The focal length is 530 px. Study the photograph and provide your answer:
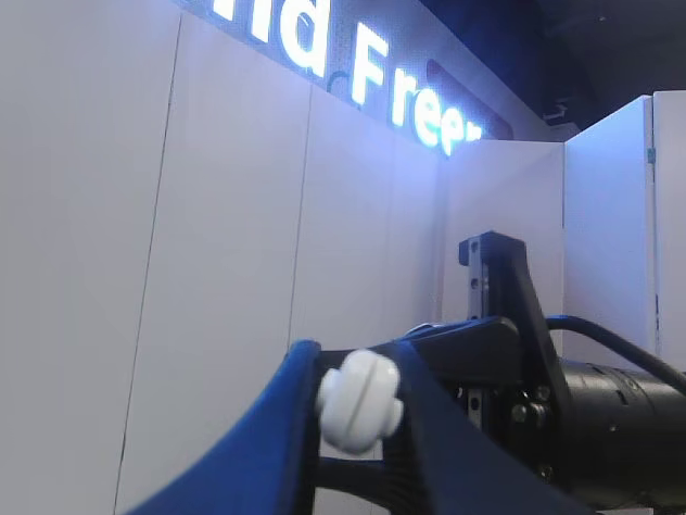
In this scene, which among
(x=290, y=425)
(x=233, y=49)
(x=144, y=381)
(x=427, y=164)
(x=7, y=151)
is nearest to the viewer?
(x=290, y=425)

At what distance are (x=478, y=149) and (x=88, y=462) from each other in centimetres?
159.8

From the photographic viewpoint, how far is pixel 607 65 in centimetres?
372.9

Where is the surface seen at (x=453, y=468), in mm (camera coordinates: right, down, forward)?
(15, 28, 73)

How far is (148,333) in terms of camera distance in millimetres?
1117

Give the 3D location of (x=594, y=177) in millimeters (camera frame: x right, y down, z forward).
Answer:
(830, -264, 1769)

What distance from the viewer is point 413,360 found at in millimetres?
109

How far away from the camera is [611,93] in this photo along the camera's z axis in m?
3.749

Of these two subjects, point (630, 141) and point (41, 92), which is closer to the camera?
point (41, 92)

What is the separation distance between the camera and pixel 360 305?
162.9 centimetres

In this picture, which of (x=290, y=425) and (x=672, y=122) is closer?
(x=290, y=425)

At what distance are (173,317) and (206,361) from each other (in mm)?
131

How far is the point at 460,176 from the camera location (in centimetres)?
199.3

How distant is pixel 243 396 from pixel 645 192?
124.5cm

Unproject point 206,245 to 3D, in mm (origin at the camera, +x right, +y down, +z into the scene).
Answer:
(-315, -29, 1237)

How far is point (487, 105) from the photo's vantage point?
3.501 metres

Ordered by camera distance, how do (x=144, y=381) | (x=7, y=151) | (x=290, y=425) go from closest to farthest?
(x=290, y=425), (x=7, y=151), (x=144, y=381)

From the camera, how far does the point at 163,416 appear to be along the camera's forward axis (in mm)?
1128

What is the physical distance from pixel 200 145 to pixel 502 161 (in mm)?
1184

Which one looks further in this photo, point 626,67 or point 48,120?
point 626,67

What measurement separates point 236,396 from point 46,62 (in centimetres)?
79.9

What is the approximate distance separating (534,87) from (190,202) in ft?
10.786

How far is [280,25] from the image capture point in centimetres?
216.8
